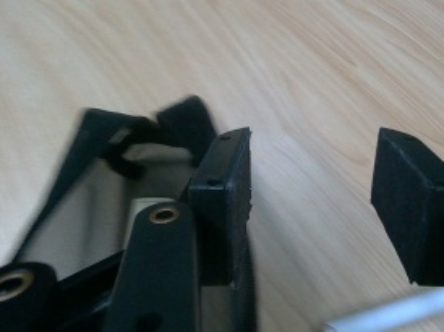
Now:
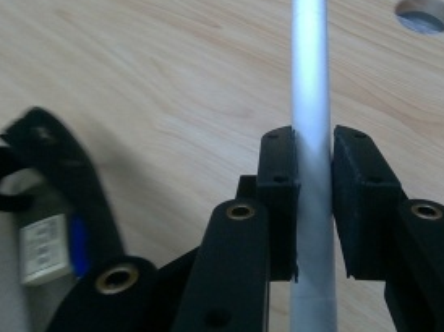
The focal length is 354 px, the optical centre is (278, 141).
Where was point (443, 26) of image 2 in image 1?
out of view
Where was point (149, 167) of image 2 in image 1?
[259, 181]
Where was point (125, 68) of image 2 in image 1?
[257, 74]
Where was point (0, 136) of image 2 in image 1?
[162, 115]
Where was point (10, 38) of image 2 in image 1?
[159, 7]
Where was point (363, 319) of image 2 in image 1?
out of view
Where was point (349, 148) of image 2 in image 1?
on the gripper
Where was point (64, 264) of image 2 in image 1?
hidden
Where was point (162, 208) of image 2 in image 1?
[262, 226]
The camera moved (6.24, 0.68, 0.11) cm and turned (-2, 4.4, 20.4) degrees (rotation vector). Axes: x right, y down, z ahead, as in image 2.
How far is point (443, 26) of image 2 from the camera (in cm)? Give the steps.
Same point in image 1: out of view, so can't triangulate
Depth ≈ 29.7 cm
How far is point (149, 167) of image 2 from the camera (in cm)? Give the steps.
Same point in image 1: (259, 181)
Lens distortion: small
Corrected for the turn = (259, 181) rotated by (2, -4.4, -20.4) degrees = (245, 178)
Disparity in x = 245 − 149 = 96 px
Pixels from centre = 245 − 278 = -33 px
Depth = (focal length × move right − pixels from centre × move ahead) ÷ disparity = (354 × 6.24 − (-33) × 0.11) ÷ 96 = (2208.96 − (-3.63)) ÷ 96 = 2212.59 ÷ 96 = 23.0 cm
